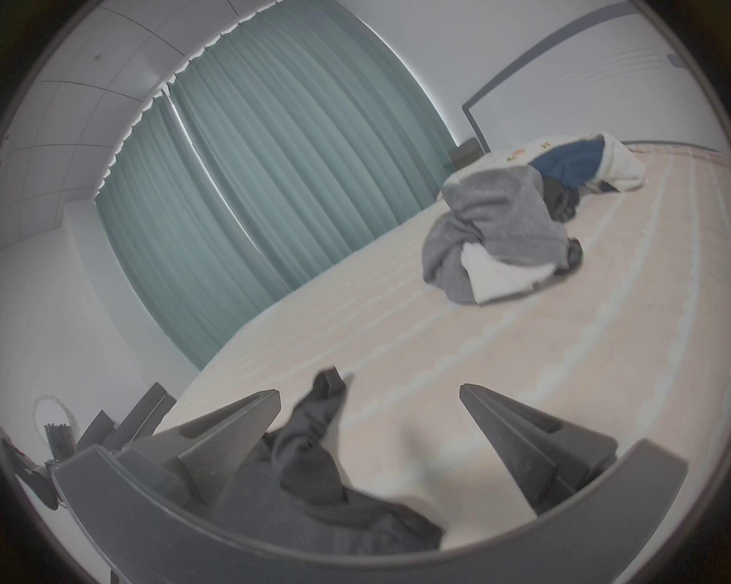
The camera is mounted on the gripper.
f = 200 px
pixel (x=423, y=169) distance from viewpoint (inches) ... 50.0
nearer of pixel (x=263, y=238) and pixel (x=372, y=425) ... pixel (x=372, y=425)
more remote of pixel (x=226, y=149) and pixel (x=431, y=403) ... pixel (x=226, y=149)
